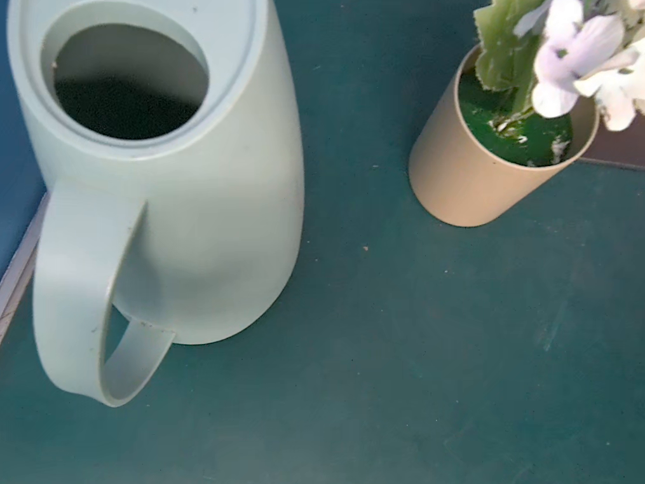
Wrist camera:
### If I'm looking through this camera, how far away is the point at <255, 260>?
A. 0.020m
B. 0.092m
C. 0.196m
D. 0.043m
C

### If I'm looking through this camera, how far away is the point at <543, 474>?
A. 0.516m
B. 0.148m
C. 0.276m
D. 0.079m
C

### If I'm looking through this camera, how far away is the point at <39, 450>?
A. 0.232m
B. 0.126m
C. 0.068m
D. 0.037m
A

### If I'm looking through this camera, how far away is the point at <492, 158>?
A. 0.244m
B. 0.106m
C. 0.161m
A

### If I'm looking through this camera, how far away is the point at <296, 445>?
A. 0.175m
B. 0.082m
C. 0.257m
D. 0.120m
C

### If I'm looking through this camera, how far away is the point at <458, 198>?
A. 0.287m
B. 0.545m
A

